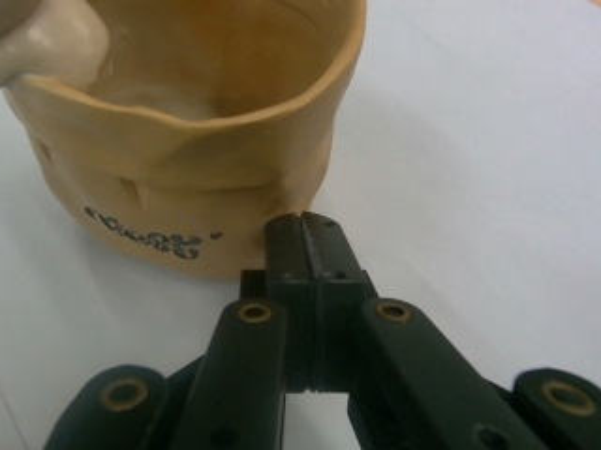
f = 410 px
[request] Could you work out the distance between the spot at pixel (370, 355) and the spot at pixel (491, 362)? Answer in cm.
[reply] 8.0
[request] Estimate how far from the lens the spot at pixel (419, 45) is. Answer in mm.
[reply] 192
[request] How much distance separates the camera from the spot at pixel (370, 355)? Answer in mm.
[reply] 66
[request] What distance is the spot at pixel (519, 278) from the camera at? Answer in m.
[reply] 0.142
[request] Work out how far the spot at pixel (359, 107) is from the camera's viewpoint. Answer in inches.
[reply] 6.7
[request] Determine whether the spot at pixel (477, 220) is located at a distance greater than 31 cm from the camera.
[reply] nope
